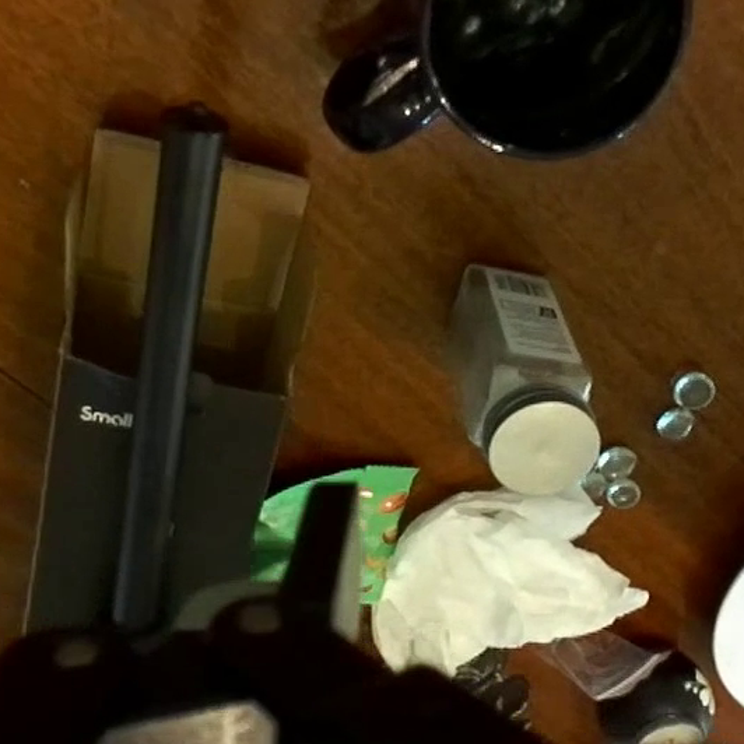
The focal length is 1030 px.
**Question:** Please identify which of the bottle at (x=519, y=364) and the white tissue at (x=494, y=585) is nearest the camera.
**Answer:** The bottle.

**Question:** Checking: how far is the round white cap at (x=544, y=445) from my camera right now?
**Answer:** 37.8 cm.

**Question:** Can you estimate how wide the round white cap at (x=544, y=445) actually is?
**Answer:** 4.1 cm.

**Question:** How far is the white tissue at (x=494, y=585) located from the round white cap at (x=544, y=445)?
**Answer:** 17.2 cm.

